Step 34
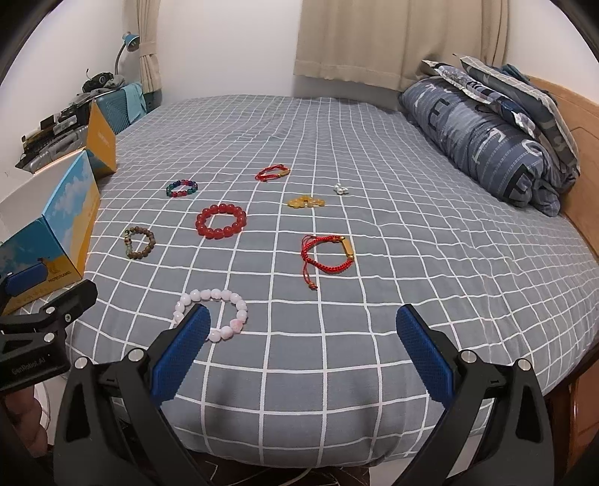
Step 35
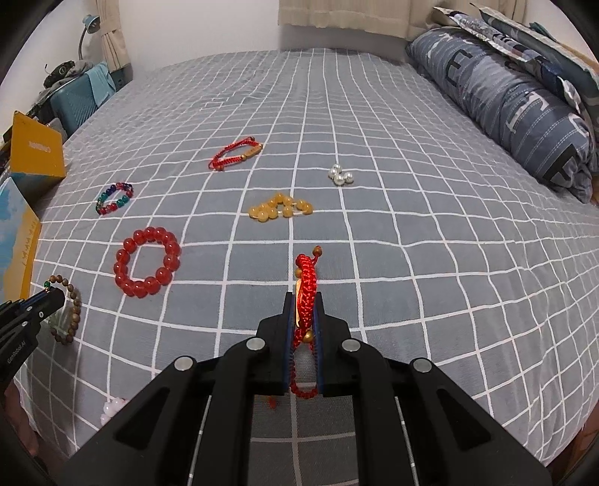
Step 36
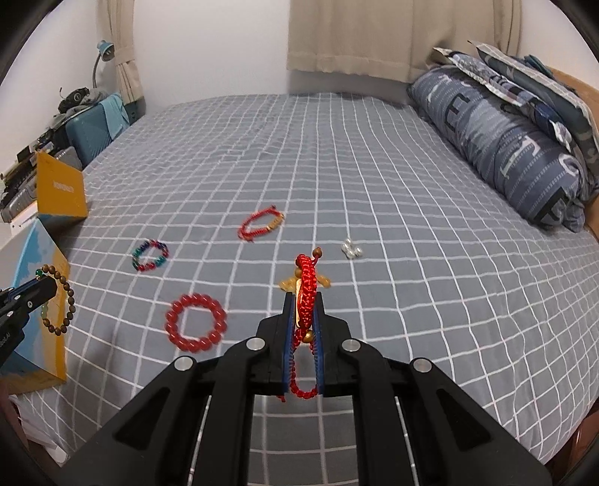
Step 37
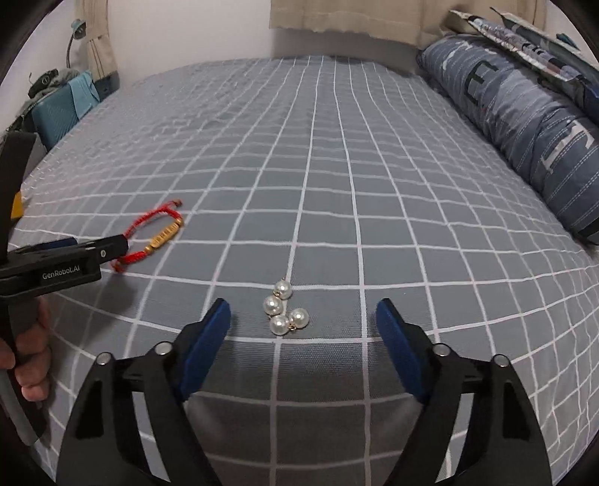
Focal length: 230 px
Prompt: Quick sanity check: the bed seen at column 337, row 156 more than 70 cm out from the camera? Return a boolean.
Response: false

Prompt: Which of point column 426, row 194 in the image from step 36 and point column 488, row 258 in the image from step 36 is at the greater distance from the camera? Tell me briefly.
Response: Point column 426, row 194 in the image from step 36 is the more distant one.

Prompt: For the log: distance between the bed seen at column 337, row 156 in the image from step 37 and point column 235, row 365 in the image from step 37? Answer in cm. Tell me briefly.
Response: Roughly 25.8 cm in a straight line.

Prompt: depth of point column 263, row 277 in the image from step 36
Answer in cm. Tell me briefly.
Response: Looks like 27.6 cm.

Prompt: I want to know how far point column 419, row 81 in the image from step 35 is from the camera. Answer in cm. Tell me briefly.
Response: Roughly 64.9 cm.

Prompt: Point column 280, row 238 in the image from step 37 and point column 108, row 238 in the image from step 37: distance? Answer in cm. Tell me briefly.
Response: 14.2 cm

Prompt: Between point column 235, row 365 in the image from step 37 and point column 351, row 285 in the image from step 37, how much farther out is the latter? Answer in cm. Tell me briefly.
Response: Depth difference is 4.0 cm.

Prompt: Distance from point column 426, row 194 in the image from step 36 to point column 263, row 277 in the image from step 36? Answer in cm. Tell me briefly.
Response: 38.4 cm or so.

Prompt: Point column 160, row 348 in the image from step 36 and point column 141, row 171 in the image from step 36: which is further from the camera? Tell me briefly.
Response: Point column 141, row 171 in the image from step 36, by depth.

